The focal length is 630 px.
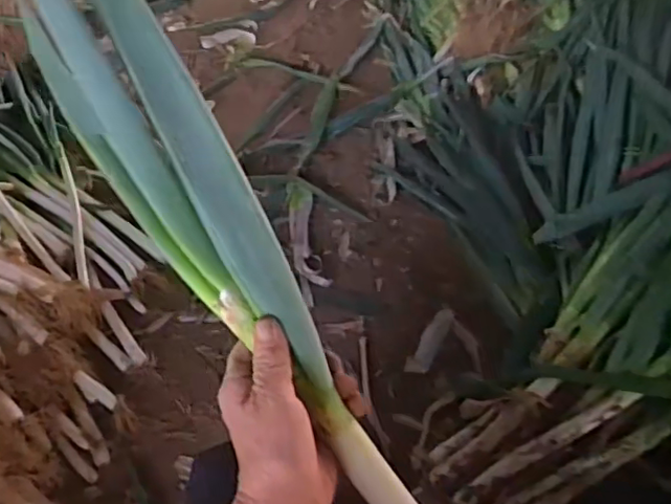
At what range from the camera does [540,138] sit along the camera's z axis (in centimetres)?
118.7

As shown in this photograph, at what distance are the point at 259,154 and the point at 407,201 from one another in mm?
310

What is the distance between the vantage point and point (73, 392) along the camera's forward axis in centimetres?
92.4

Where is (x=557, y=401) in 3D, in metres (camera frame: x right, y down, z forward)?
(0.255, 0.177, 0.837)

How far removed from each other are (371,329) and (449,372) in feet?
0.44

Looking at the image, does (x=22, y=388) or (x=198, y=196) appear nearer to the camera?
(x=198, y=196)

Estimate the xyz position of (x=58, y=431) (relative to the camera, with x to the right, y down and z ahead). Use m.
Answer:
(-0.412, 0.265, 0.883)

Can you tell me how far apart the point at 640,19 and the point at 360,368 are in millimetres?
721

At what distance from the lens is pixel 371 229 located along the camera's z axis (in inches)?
45.83

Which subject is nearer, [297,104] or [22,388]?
[22,388]

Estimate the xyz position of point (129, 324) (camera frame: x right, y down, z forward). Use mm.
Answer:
(-350, 121, 1016)

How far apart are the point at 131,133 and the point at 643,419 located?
2.262ft

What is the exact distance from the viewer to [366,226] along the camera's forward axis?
117.1 cm

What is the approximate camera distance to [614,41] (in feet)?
3.71

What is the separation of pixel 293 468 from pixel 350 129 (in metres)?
1.03

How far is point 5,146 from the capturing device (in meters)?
1.18

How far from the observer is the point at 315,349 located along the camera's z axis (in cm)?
40.7

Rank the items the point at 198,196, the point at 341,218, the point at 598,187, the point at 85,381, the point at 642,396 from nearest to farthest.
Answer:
1. the point at 198,196
2. the point at 642,396
3. the point at 85,381
4. the point at 598,187
5. the point at 341,218

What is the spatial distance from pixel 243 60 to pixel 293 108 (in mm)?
224

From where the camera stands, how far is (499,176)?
1176mm

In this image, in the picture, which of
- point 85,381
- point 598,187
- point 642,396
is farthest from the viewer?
point 598,187

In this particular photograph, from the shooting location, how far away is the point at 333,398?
1.327 ft

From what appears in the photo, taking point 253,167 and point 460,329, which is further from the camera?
point 253,167
